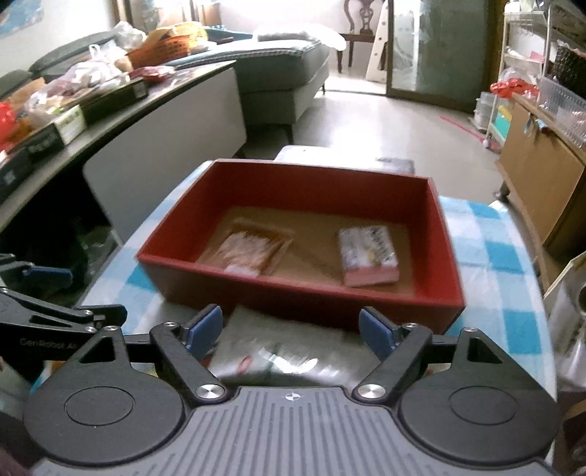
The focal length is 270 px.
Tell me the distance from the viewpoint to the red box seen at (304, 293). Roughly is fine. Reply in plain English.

From where the picture was taken, the red box seen at (304, 293) is about 20 cm away.

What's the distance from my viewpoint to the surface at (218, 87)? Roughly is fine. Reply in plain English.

In camera coordinates, the surface at (218, 87) has a depth of 65 cm.

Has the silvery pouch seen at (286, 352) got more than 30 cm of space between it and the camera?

No

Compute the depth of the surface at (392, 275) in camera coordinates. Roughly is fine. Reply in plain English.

The depth of the surface at (392, 275) is 27 cm.

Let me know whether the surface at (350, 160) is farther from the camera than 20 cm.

Yes

